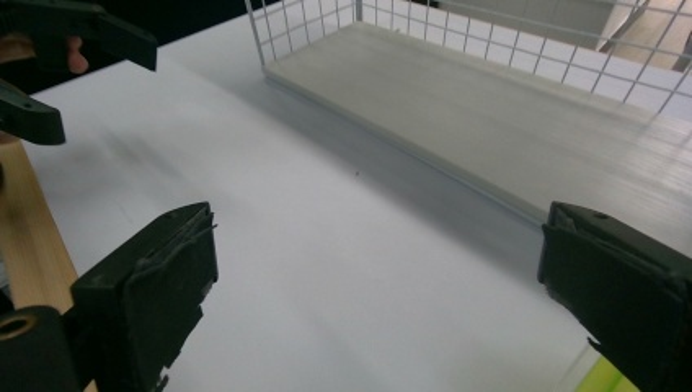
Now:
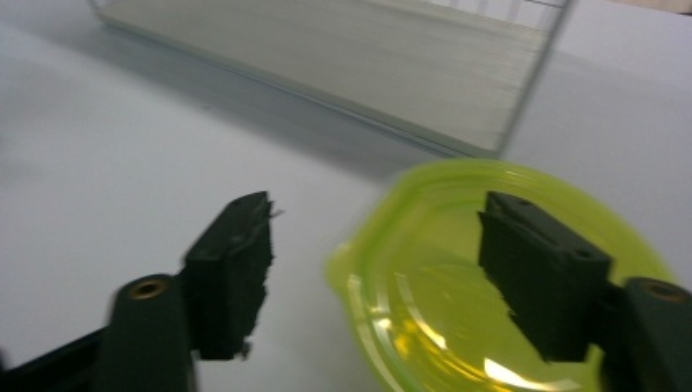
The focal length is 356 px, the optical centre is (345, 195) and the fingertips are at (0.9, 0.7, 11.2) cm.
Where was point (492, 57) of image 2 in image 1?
[667, 162]
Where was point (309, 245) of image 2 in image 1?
[457, 349]
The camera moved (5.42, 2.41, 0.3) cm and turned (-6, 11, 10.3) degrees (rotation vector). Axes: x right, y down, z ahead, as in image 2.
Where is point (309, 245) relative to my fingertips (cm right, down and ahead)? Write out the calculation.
Same point in image 1: (457, 349)
Lens distortion: small
Corrected for the turn = (457, 349) rotated by (6, -11, -10.3) degrees = (403, 286)
Disparity in x = 403 - 309 = 94 px
Pixels from centre = 403 - 345 = 58 px
Depth = (focal length · move right - pixels from centre · move ahead) / disparity = (356 · 5.42 - 58 · 0.3) / 94 = (1929.52 - 17.4) / 94 = 1912.12 / 94 = 20.3 cm
Right of the camera = (x - centre x) · depth / focal length = (309 - 345) · 20.3 / 356 = -2.1 cm
Down from the camera = (y - centre y) · depth / focal length = (245 - 195) · 20.3 / 356 = 2.9 cm
Offset = (right, down, depth) - fingertips = (-2.1, 2.9, 20.3) - (0.9, 0.7, 11.2) = (-3.0, 2.2, 9.1) cm
Would the fingertips close on that exact spot? no
